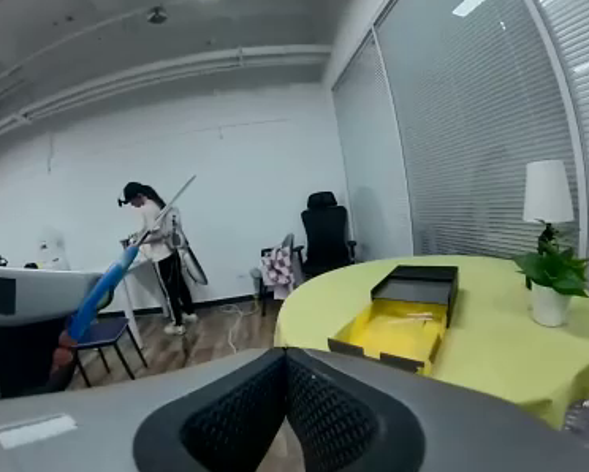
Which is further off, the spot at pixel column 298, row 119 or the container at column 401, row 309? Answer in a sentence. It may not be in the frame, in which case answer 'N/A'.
Ranking the spot at pixel column 298, row 119 and the container at column 401, row 309 by depth, the farther comes out as the spot at pixel column 298, row 119.
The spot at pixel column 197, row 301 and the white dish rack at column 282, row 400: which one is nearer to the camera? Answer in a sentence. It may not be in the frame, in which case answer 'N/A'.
N/A
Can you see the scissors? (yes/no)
No.
